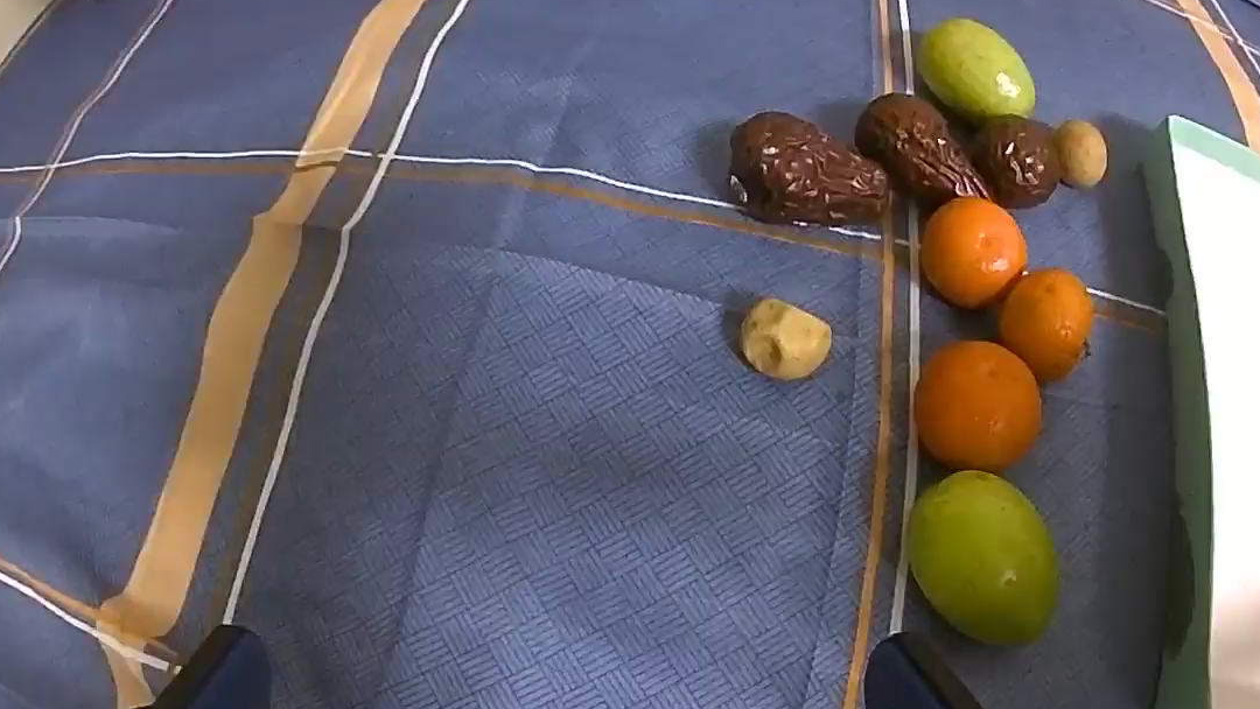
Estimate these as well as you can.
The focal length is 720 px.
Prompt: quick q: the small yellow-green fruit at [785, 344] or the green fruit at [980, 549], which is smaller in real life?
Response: The small yellow-green fruit

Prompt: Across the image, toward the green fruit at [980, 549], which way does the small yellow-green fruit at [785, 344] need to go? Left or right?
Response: Right

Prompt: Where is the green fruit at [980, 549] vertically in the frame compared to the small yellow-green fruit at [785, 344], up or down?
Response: Down

